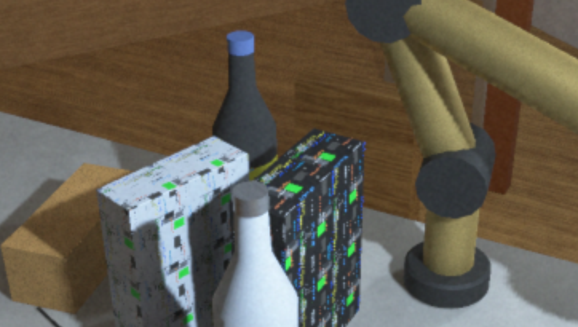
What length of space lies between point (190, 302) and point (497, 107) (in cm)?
200.2

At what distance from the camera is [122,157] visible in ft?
4.69

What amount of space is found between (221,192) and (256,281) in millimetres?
219

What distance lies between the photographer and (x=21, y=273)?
1105 millimetres

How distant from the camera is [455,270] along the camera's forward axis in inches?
43.47

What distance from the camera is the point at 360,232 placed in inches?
41.27

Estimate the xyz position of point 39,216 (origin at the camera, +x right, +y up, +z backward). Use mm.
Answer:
(-303, -64, -1144)

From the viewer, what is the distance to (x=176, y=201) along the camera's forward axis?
0.96m

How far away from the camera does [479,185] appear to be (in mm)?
1020

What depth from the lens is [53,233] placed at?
1111 mm

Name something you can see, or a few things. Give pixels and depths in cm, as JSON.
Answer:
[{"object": "box", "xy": [61, 244], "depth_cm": 109.1}]

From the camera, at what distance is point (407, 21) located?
3.114ft

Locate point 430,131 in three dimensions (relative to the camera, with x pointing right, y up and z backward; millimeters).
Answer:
(153, 35, -1020)
